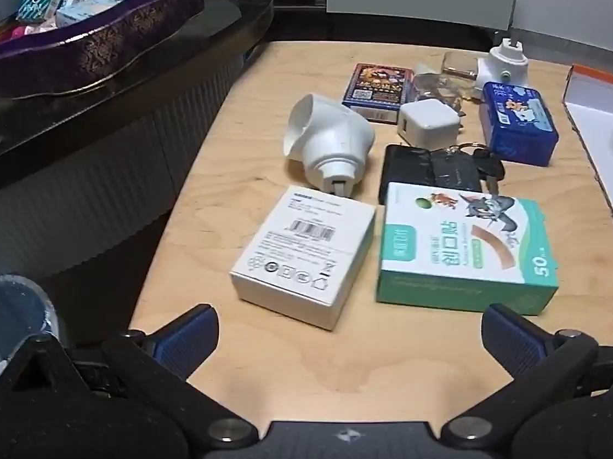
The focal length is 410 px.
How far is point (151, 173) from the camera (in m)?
0.430
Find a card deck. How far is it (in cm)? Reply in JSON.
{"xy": [378, 90], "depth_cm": 37.1}
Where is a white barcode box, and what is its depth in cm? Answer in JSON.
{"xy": [304, 257], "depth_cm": 21.5}
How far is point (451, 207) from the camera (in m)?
0.238
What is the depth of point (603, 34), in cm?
152.8
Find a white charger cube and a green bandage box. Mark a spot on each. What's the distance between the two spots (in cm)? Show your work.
White charger cube: pixel (427, 122), depth ~ 31.7 cm
Green bandage box: pixel (466, 251), depth ~ 21.4 cm
Difference across the image ~ 9.3 cm
Depth difference = 31.7 - 21.4 = 10.3 cm
Distance = sqrt(difference across the image**2 + depth difference**2) = sqrt(9.3**2 + 10.3**2) = 13.9 cm
